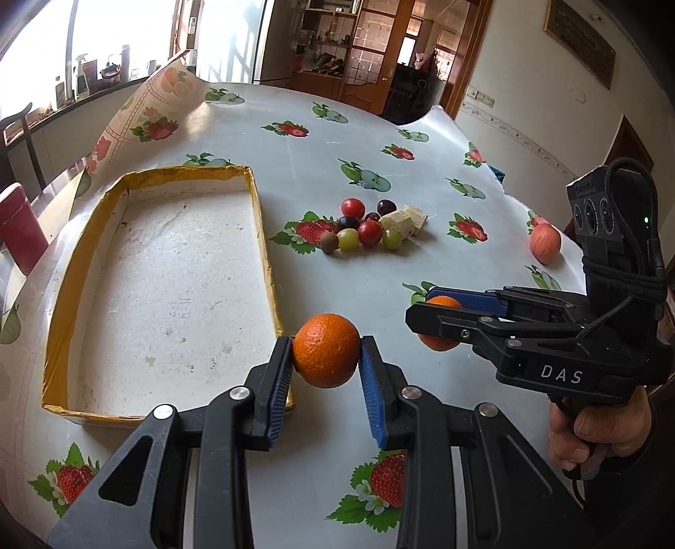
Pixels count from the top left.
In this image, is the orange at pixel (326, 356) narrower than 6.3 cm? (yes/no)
yes
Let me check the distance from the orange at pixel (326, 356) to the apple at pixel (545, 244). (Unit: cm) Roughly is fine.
43 cm
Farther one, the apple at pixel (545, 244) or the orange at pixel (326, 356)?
the apple
